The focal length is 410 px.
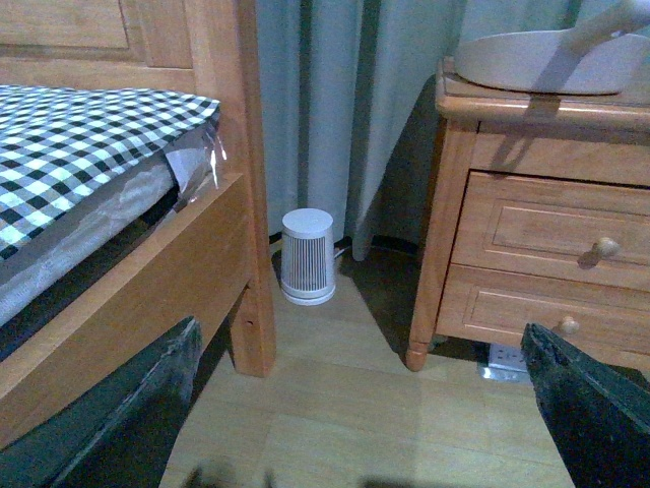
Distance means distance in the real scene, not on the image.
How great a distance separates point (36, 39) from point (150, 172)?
0.802 feet

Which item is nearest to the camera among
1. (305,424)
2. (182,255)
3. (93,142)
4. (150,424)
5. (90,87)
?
(150,424)

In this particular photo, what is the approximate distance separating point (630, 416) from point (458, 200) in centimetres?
48.5

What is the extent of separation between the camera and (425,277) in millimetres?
613

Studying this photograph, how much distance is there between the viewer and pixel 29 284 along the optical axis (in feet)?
0.84

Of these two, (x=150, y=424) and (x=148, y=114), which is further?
(x=148, y=114)

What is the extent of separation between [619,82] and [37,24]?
65.7 cm

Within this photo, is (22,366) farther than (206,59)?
No

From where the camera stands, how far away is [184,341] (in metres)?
0.09

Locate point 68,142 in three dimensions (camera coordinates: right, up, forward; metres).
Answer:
(-0.182, 0.076, 0.286)

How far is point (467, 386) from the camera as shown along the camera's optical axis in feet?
2.34

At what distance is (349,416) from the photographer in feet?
2.19

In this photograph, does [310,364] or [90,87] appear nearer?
[90,87]

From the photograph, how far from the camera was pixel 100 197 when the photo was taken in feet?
1.01

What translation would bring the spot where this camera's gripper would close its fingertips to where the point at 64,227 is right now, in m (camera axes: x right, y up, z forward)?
(-0.189, 0.037, 0.177)

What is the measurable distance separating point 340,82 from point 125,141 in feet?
1.94

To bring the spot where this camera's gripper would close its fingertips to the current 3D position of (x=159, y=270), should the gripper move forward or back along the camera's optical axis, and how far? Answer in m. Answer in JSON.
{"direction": "forward", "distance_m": 0.226}

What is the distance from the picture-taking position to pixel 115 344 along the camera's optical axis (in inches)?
11.05

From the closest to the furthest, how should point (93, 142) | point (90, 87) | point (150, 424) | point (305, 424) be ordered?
point (150, 424) < point (93, 142) < point (90, 87) < point (305, 424)

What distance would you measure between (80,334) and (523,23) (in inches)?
31.20

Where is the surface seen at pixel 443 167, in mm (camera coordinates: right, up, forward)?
(152, 105, 518)

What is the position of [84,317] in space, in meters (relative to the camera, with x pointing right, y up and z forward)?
(-0.151, -0.043, 0.253)

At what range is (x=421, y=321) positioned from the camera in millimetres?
666

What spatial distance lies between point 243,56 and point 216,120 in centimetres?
7.5

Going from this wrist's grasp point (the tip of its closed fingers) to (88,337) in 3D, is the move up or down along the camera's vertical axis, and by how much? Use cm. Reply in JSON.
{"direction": "down", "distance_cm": 3.4}

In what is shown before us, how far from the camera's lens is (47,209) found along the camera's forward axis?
249mm

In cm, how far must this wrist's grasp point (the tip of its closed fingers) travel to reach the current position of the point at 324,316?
76.9
